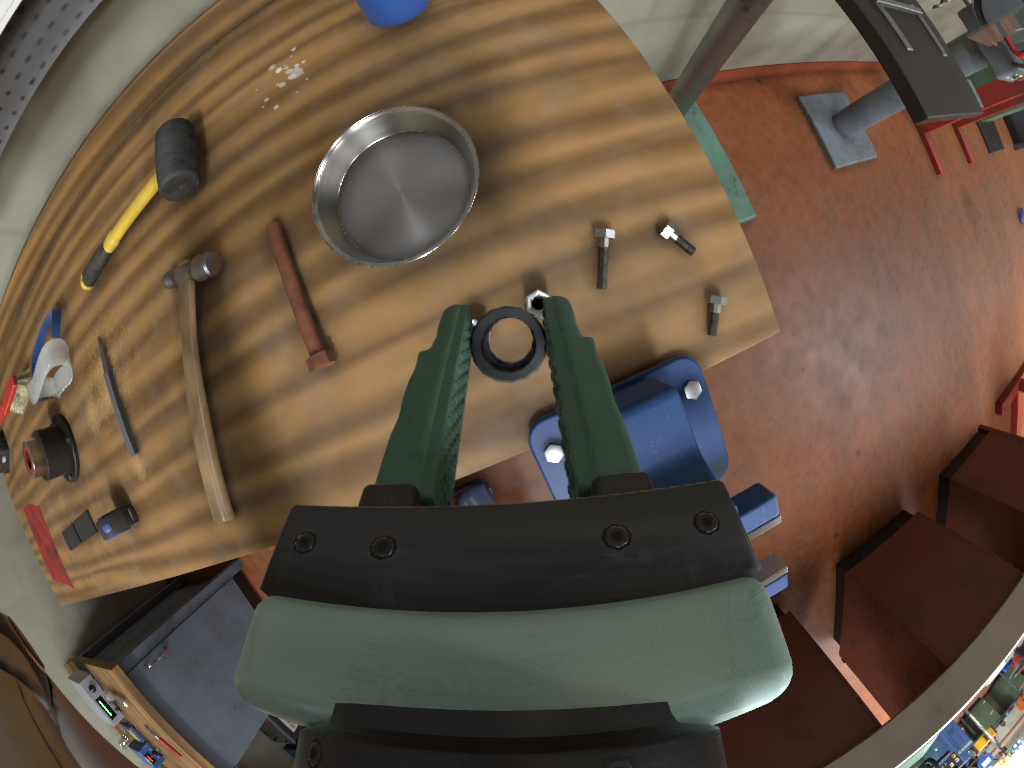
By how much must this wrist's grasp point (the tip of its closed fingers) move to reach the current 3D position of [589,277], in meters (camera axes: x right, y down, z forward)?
(0.069, -0.065, 0.167)

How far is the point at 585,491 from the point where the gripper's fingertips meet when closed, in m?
0.102

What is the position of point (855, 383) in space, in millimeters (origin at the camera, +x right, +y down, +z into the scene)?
(1390, -2, 1179)

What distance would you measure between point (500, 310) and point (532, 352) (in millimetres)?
34

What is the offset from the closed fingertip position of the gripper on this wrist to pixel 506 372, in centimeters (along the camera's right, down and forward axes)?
(0.0, 2.3, -1.3)

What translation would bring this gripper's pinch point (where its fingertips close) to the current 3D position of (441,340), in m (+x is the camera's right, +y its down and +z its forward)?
(-0.023, 0.013, -0.031)

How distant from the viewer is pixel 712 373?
120.4cm

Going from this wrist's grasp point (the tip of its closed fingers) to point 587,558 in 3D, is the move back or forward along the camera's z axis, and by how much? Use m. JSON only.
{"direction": "back", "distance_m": 0.112}

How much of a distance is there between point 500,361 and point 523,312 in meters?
0.049

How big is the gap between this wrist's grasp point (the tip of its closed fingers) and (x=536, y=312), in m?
0.150

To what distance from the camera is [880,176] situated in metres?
1.040

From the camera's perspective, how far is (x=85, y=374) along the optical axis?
37.5 cm

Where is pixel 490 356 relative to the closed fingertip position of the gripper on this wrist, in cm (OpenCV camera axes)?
(-0.8, 1.5, 1.4)

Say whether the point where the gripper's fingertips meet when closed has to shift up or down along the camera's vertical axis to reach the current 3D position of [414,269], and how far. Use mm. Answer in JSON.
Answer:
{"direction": "up", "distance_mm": 75}

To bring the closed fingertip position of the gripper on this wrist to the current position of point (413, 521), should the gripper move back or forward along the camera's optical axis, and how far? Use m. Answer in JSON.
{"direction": "back", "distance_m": 0.104}

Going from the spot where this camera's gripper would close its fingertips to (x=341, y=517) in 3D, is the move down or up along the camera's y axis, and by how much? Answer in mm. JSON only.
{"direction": "down", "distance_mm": 52}

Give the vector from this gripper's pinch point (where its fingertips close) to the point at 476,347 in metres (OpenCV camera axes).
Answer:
(-0.012, 0.014, -0.015)

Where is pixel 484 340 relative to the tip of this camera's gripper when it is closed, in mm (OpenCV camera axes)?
(-10, 9, 6)

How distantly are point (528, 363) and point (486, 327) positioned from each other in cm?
2.2

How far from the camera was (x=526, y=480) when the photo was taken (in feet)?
4.196
